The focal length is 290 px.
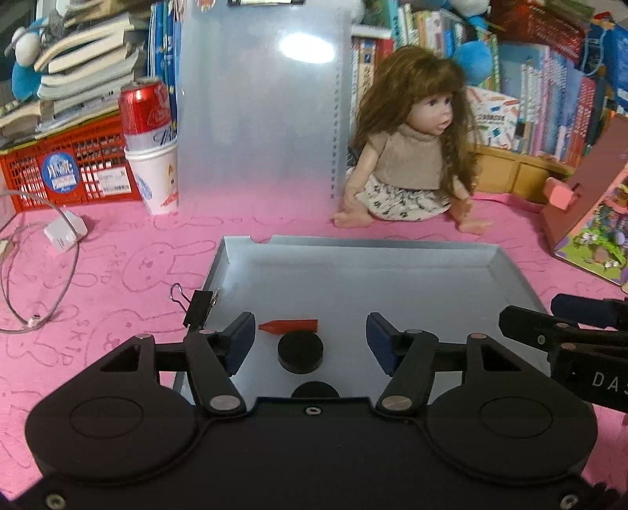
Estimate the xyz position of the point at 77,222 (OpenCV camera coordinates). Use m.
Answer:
(-0.321, -0.033, 0.302)

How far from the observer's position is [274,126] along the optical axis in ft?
1.123

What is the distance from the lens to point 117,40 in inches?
9.79

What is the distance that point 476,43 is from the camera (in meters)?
0.328

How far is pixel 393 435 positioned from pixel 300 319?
179 millimetres

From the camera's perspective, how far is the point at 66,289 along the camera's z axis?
24.1cm

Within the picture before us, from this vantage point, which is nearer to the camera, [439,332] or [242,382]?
[242,382]

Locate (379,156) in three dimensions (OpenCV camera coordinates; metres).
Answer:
(0.087, -0.117, 0.362)

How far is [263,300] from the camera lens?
0.251 m

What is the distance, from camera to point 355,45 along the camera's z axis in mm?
340

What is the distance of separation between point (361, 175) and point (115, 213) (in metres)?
0.365

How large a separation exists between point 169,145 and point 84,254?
180mm

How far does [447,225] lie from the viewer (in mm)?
375

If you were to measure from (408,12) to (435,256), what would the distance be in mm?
390

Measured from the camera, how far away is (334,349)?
216mm

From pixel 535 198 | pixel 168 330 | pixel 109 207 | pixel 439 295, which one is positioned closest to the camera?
pixel 168 330

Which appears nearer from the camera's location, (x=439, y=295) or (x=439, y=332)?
(x=439, y=332)

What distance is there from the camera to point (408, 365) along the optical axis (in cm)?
7.5

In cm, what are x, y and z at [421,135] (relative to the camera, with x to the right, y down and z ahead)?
(13.6, -13.9, 33.0)

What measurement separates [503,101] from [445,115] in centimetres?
19.9

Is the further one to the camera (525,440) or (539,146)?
(539,146)

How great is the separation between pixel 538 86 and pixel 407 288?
46.5cm

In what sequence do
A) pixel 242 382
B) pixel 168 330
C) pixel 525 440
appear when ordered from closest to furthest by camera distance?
pixel 525 440
pixel 242 382
pixel 168 330
